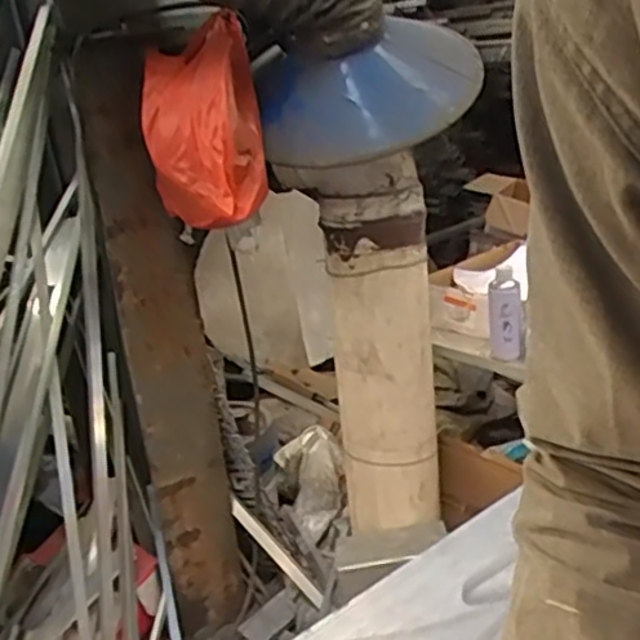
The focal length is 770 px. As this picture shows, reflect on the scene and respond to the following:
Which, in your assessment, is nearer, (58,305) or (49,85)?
(49,85)

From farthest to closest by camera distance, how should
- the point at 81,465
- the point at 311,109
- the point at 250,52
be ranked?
the point at 81,465 → the point at 250,52 → the point at 311,109

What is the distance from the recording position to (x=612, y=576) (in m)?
0.386

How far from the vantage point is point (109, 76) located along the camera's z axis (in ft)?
4.269

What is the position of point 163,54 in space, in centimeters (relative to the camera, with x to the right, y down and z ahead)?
(-26.9, -45.5, 133.3)

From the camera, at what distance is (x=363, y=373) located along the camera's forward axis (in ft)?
4.877

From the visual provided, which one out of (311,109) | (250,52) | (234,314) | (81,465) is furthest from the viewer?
(234,314)

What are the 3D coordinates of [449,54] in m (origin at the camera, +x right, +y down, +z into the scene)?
(0.219, -0.447, 1.303)

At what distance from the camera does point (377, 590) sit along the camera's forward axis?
58.3 cm

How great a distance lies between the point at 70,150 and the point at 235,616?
1.016m

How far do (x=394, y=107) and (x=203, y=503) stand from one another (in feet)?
2.889

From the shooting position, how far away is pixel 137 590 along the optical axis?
4.986 feet

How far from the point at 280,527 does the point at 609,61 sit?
1.602 metres

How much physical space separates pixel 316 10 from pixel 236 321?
1.508 metres

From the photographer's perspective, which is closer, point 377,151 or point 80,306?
point 377,151

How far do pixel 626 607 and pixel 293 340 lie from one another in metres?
2.259

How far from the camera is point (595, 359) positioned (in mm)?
347

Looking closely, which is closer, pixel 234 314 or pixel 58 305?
pixel 58 305

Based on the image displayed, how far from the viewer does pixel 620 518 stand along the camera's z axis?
39.6cm

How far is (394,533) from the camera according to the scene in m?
1.539

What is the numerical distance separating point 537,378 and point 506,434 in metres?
1.932

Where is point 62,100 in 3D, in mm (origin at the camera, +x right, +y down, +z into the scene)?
(-461, -394, 1393)

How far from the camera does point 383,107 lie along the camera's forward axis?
132.2cm
